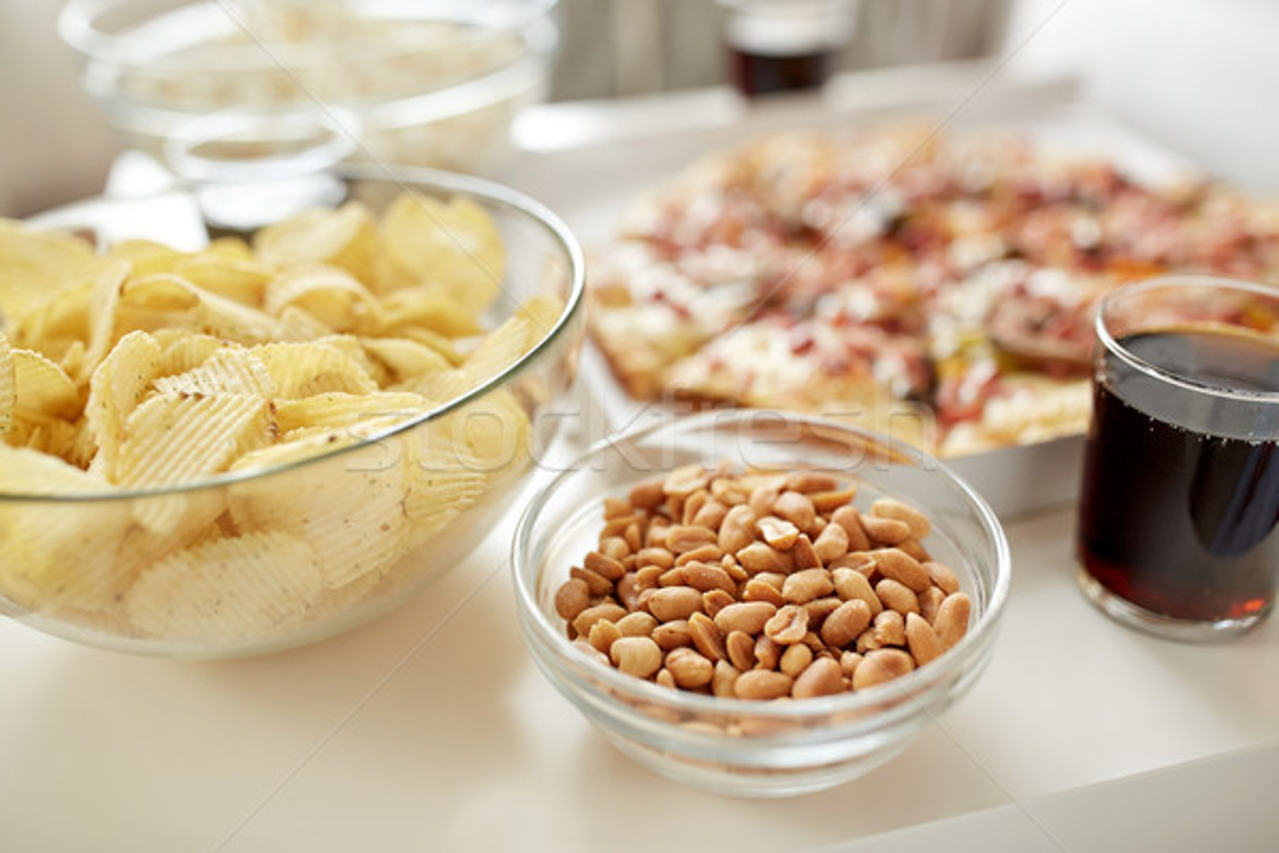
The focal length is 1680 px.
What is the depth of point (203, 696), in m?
0.48
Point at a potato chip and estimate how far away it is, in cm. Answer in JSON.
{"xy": [227, 589], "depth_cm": 42.8}
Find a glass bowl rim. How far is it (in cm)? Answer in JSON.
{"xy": [759, 709], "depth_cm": 39.4}
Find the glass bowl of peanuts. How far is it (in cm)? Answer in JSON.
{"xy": [757, 598], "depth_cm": 43.9}
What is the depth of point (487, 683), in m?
0.48
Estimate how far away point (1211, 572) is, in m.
0.47
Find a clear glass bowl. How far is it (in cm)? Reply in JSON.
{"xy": [740, 723], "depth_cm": 39.9}
